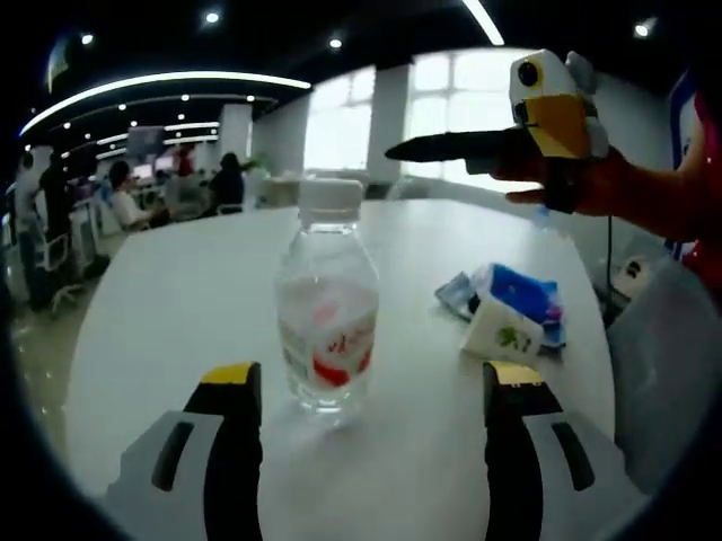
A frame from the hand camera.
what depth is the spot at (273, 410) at 16.2 centimeters
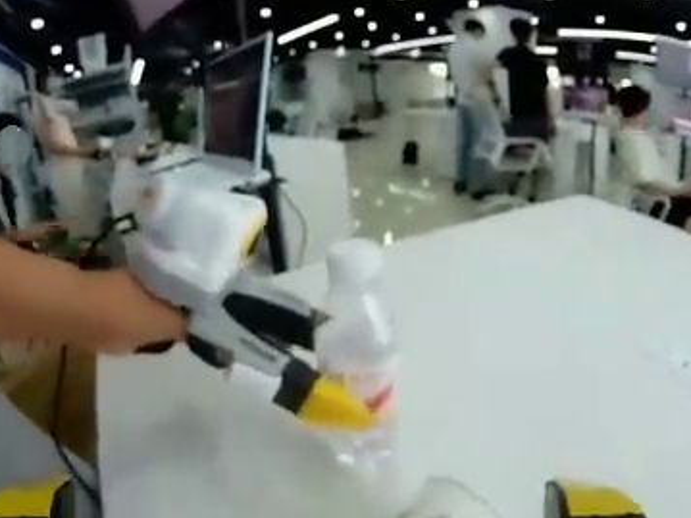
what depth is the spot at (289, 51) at 479.4 centimeters
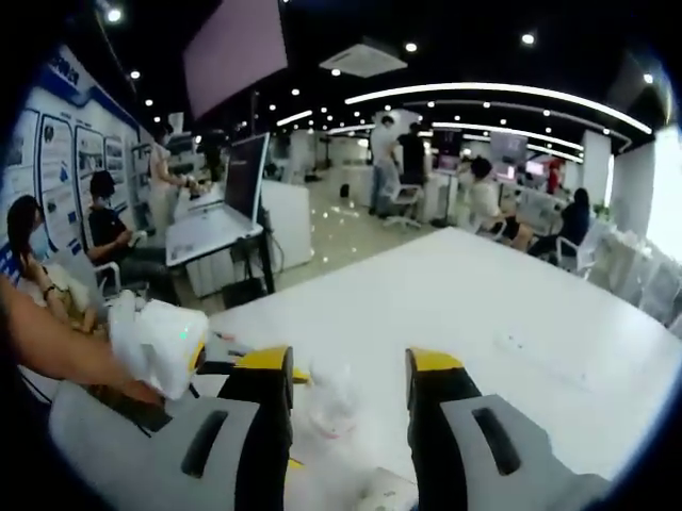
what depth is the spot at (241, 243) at 52.3 centimeters
